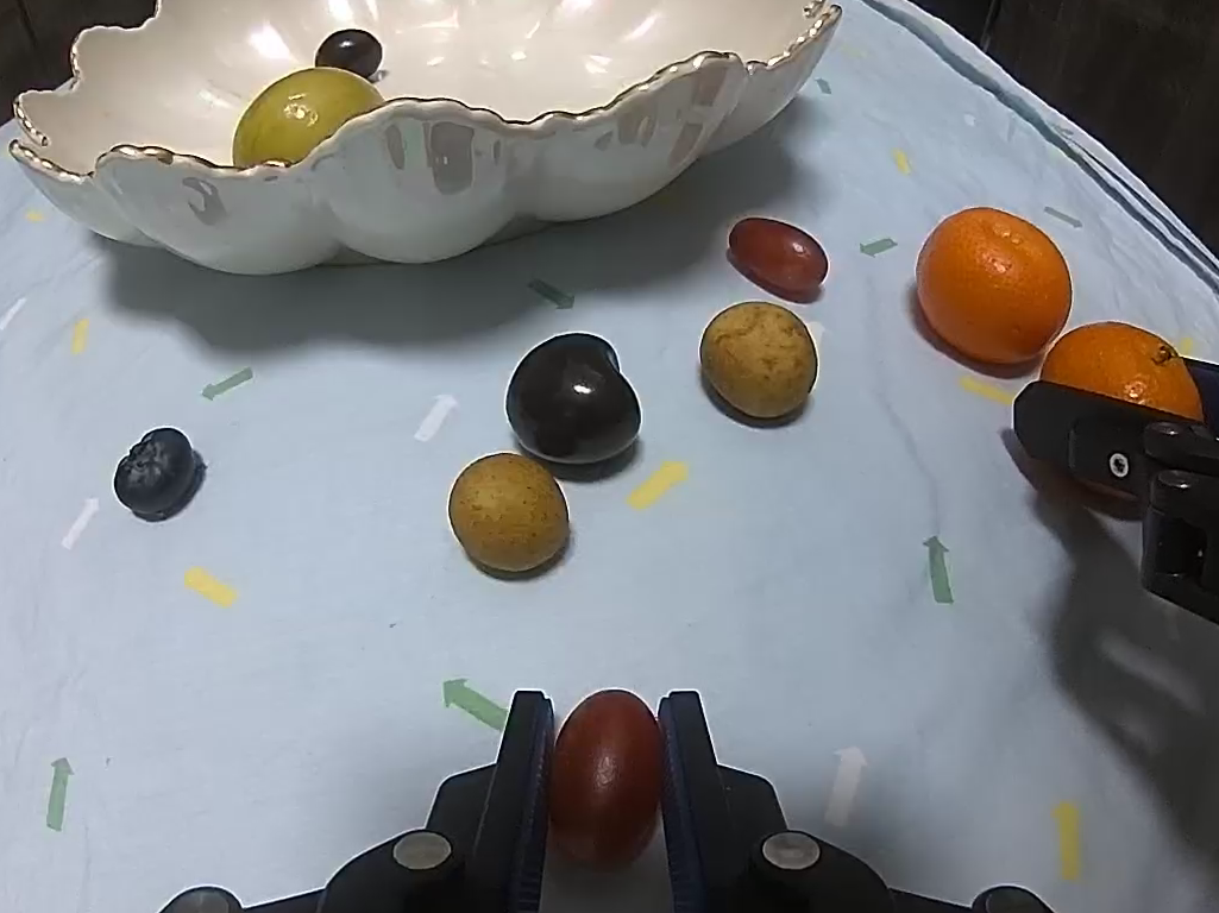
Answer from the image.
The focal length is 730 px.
(1) Would the dark fruit at pixel [569, 398] go between two walls 6 centimeters apart? (yes/no)
Solution: yes
(2) will need to grip the yellow-green fruit at pixel [503, 505], how wide is it
[centimeters] Use a full sentence.
Solution: The real-world width of the yellow-green fruit at pixel [503, 505] is close to 2.1 centimeters.
(3) If you measured straight from the dark fruit at pixel [569, 398] to the scalloped white bowl at pixel [563, 55] with a ruler, what would you get (centimeters)? Use a full sentence.
Solution: The dark fruit at pixel [569, 398] and the scalloped white bowl at pixel [563, 55] sit about 21.0 centimeters from each other.
(4) Order the scalloped white bowl and the yellow-green fruit at pixel [503, 505] by distance to the camera: which is closest? Use a full sentence.
Solution: Of the two, the scalloped white bowl and the yellow-green fruit at pixel [503, 505], the one nearest the camera is the yellow-green fruit.
(5) How far is the dark fruit at pixel [569, 398] from me, looking through this camera (centimeters)? Use a full sentence.
Solution: From where the picture was taken, the dark fruit at pixel [569, 398] is about 14.3 centimeters away.
